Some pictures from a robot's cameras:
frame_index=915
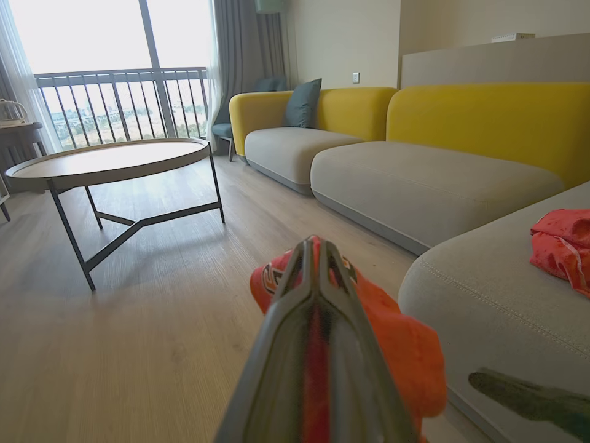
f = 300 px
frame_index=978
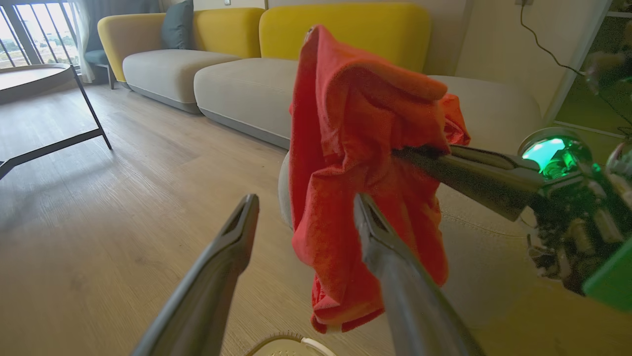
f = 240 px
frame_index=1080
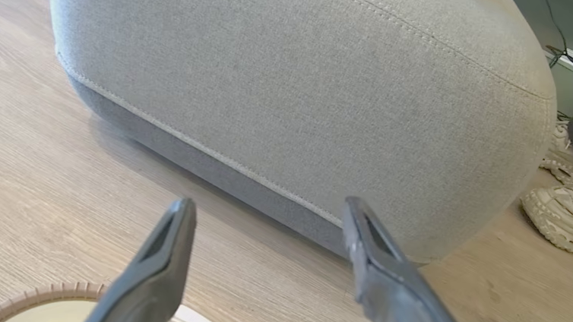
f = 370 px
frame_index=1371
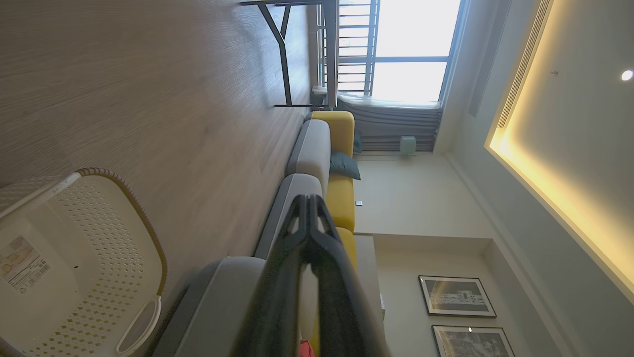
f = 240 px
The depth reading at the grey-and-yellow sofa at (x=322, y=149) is 2.33 m.
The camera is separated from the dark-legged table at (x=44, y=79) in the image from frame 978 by 0.83 m.
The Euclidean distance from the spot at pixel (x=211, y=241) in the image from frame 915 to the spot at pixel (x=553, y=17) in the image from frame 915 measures 2.11 m.
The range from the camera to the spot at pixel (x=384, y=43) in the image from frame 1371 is 3.25 m.
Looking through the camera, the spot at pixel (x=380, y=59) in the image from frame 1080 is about 0.33 m away.
